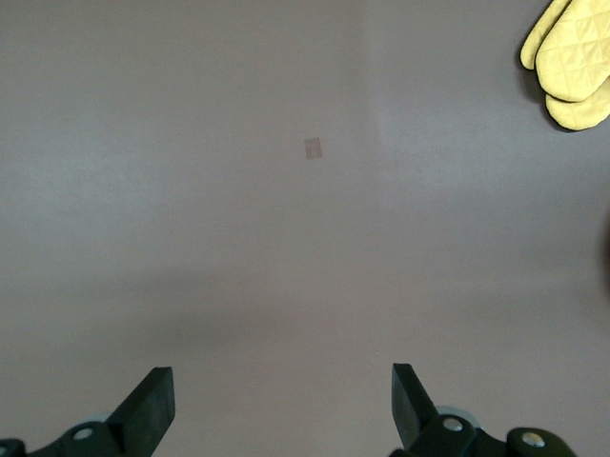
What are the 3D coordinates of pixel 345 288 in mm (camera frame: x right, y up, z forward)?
(57, -86, 565)

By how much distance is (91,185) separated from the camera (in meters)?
0.555

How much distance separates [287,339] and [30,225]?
43.2 centimetres

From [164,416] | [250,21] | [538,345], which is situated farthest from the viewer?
[538,345]

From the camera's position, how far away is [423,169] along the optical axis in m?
0.551

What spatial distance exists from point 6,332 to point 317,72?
62.6 centimetres

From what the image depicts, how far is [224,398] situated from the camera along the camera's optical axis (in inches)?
22.85

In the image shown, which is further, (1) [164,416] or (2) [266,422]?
(2) [266,422]

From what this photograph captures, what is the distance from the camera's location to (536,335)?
570 mm

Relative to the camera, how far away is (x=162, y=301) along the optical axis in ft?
1.865

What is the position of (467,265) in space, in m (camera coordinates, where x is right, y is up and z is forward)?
(0.244, -0.050, 0.562)

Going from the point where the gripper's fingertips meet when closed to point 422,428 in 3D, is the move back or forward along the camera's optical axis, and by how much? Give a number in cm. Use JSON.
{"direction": "back", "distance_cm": 5.3}

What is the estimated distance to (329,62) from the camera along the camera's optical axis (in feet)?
1.770

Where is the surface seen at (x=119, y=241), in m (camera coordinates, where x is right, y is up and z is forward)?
(-0.288, -0.013, 0.562)

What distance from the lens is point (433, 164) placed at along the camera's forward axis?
55.0 cm

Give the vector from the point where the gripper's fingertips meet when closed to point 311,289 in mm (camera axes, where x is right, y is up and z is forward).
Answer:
(15, -25, 401)

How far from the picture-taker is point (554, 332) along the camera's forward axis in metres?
0.570

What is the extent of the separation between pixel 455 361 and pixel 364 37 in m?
0.510

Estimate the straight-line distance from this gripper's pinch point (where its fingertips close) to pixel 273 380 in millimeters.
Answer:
449

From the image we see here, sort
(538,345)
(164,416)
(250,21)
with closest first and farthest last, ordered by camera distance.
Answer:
(164,416) < (250,21) < (538,345)

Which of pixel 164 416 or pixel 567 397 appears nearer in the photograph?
pixel 164 416

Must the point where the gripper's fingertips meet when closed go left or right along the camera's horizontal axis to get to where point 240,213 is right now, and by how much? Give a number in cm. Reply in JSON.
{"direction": "left", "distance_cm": 9.1}

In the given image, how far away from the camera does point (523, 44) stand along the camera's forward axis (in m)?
0.537

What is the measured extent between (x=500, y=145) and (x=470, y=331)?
288mm

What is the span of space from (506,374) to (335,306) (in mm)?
291

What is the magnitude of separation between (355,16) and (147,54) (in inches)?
12.21
